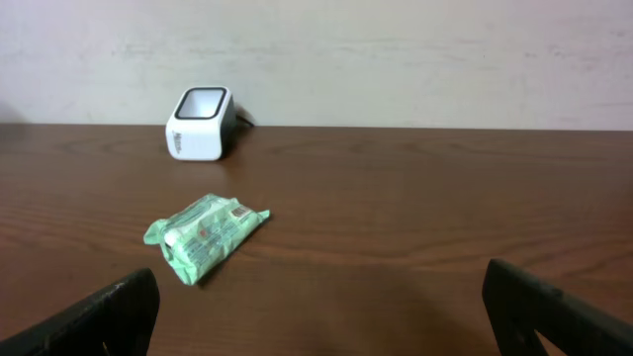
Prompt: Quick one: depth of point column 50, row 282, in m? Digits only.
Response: 0.307

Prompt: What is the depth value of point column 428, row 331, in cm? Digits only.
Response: 25.2

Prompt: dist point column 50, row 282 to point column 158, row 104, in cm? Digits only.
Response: 40.3

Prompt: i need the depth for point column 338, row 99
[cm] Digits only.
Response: 58.6

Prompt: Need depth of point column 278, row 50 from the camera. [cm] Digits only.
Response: 55.2

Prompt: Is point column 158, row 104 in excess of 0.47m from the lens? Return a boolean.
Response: true

